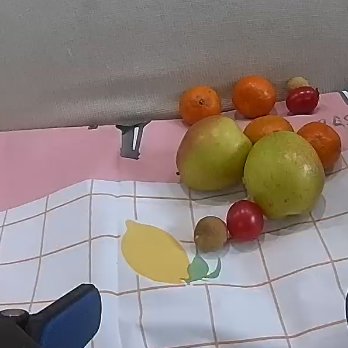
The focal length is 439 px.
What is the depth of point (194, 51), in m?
0.471
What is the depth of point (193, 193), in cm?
39.2
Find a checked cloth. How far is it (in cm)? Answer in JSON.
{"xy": [279, 310], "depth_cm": 29.9}
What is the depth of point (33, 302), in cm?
29.9
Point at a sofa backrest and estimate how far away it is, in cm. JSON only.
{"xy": [191, 0], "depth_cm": 44.9}
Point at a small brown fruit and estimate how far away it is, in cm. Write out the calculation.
Pixel: (210, 232)
Endpoints: (207, 216), (213, 252)
Apparent size = sqrt((213 - 207)^2 + (252 - 216)^2) = 36 px
Physical size: about 2.8 cm
Distance = focal length * physical size / apparent size = 439 * 2.8 / 36 = 34.1 cm
